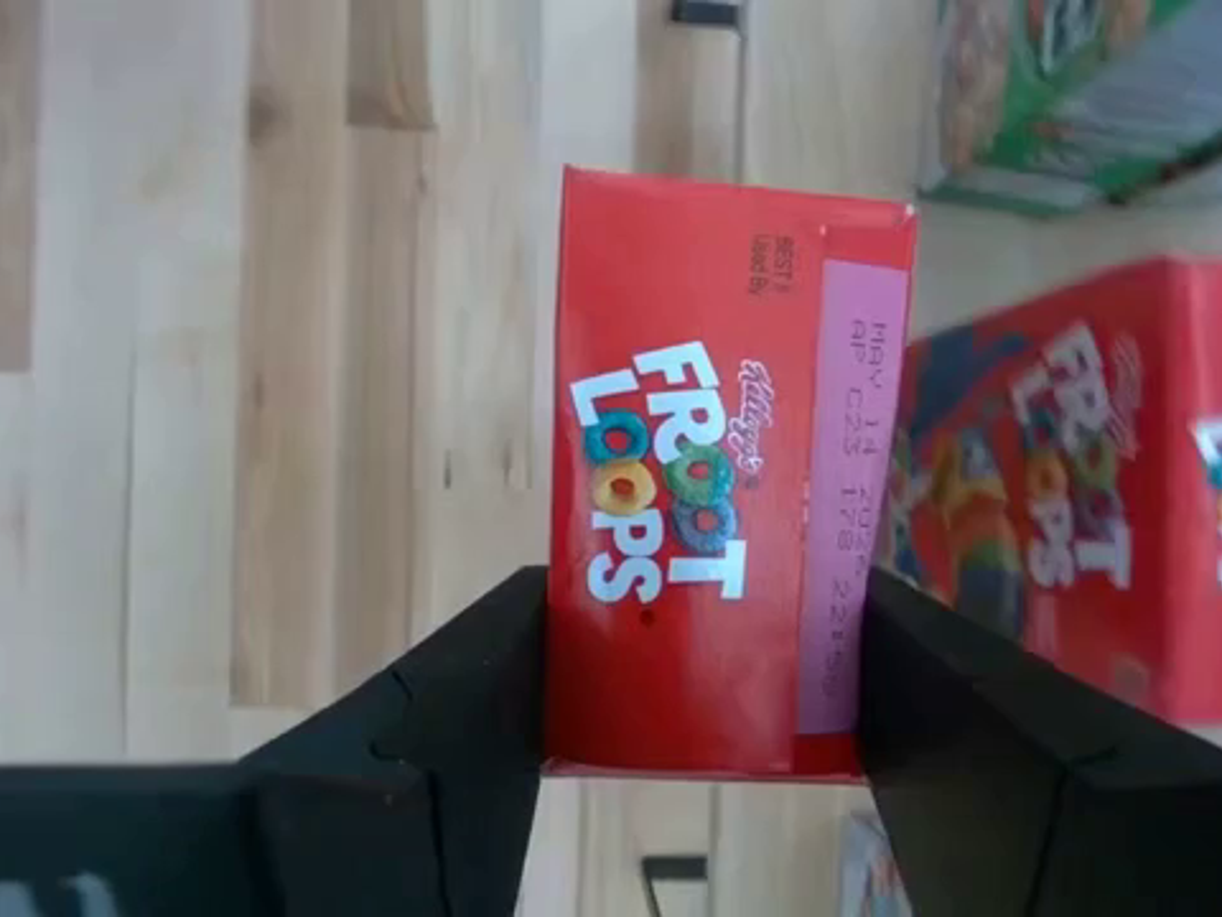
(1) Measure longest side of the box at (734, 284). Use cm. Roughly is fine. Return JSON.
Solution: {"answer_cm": 6}
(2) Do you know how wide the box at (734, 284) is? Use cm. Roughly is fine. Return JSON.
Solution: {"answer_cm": 4}
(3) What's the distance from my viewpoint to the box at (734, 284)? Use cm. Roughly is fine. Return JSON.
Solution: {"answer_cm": 9}
